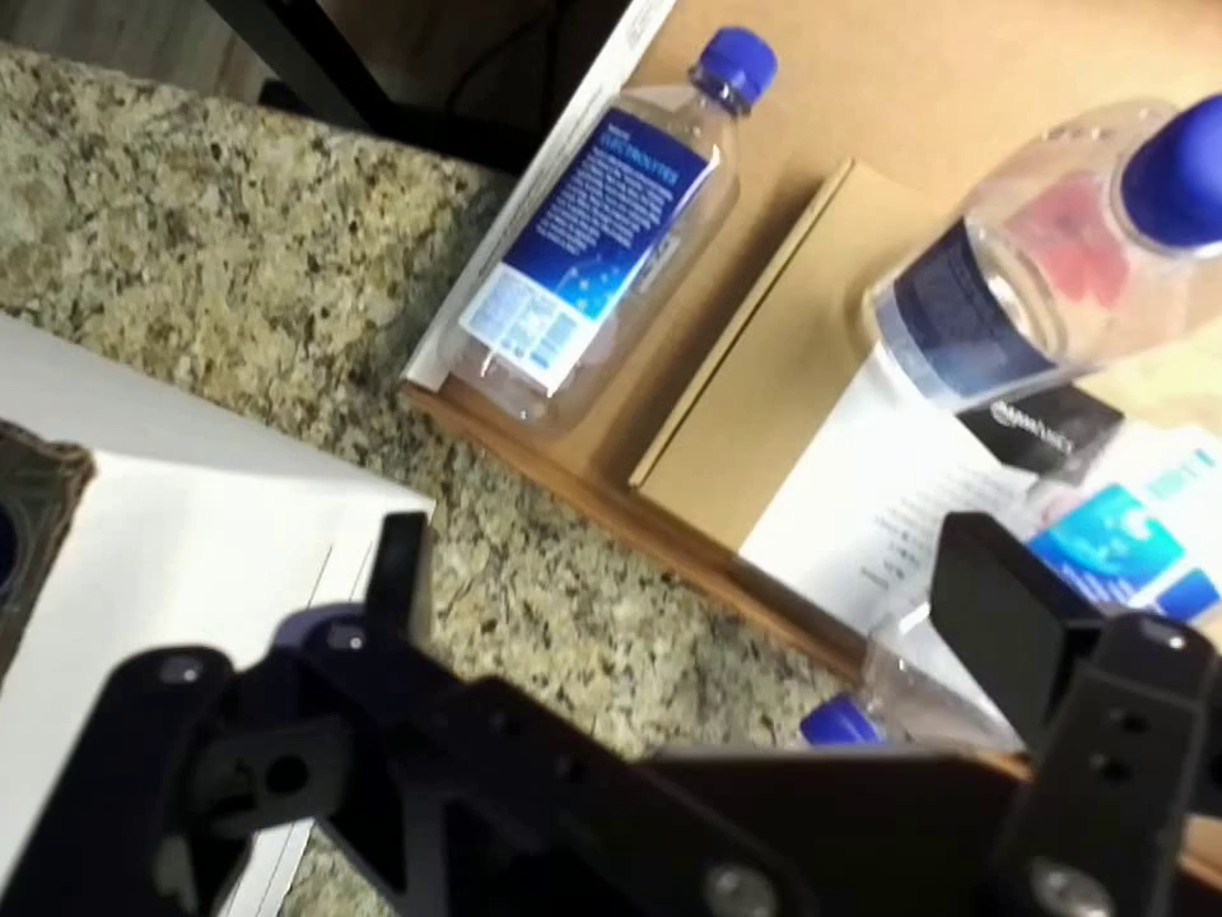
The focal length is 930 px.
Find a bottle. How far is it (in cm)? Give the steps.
Position in the image: (1100, 250)
Edge pixels: (1052, 130), (1138, 352)
Size in pixels = √((1138 − 1052)² + (352 − 130)²) = 238 px
Real size ≈ 6.1 cm
Distance = focal length × real size / size in pixels = 930 × 6.1 / 238 = 23.8 cm
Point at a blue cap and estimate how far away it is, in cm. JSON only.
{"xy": [1218, 176], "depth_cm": 19.1}
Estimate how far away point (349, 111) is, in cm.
111.5
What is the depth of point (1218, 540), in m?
0.293
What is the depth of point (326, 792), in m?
0.116
